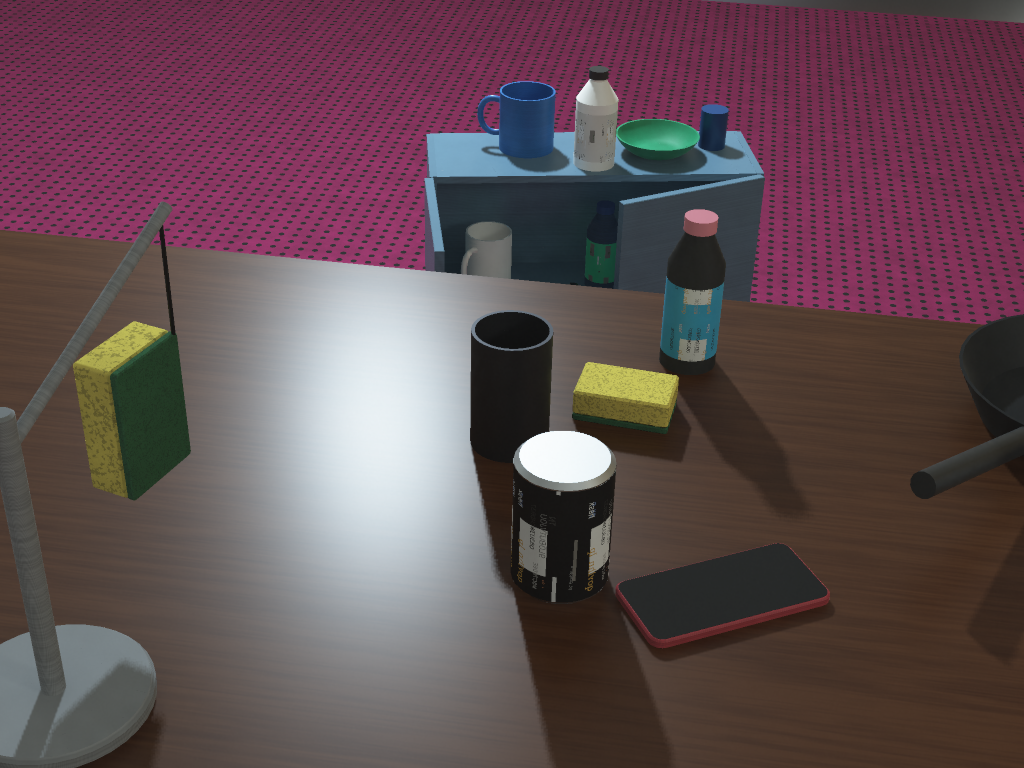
Measure how far the mug near (509, 382) and the sponge near (133, 409) are from each other.
=> ~32.7 cm
What's the z-distance of the spot at pixel (27, 546) from the camera?
=> Depth: 89.0 cm.
depth from camera for the mug near (509, 382)
=> Roughly 117.9 cm from the viewpoint.
I need to know which is nearer the camera, the sponge near (133, 409) or the bottle near (693, 297).
=> The sponge is closer to the camera.
Distance from the spot at pixel (641, 399) to the spot at pixel (15, 658)?
=> ~55.4 cm
When you look at this photo, can you tell me which of the two, the spot at pixel (15, 658) or the spot at pixel (815, 106), is positioned farther away from the camera that took it?
=> It's the spot at pixel (815, 106).
Quick one: the spot at pixel (641, 399) nearer the lens than the spot at pixel (492, 671)?
=> No.
Can you tell how far the spot at pixel (863, 683) is from the camera?
=> I'd estimate 100.3 cm.
